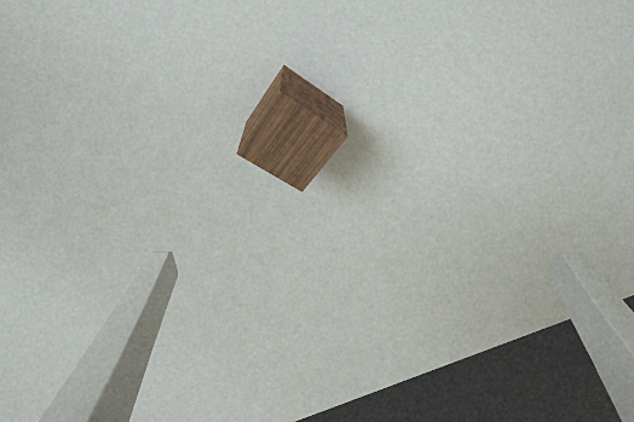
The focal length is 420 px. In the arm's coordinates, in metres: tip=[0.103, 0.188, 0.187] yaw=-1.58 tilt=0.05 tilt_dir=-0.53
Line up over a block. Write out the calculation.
Block: at (293, 129)
Spot straight below the gripper: (335, 70)
Error right in the picture: about -0.023 m
Error up in the picture: about -0.016 m
Picture right, in the arm's axes = (cos(yaw), sin(yaw)) = (cos(-1.58), sin(-1.58)) = (-0.009, -1.000)
Picture up, in the arm's axes = (-sin(yaw), cos(yaw)) = (1.000, -0.009)
Move = error right * picture right + error up * picture up = -0.023 * (-0.009, -1.000) + (-0.016) * (1.000, -0.009) = (-0.016, 0.023) m
Target = tip + move = (0.103, 0.188) + (-0.016, 0.023) = (0.087, 0.211) m
Length of the move = sqrt((-0.016)^2 + 0.023^2) = 0.028 m
Lined up before moving (within 0.02 m)? 0.028 >= 0.02, so no
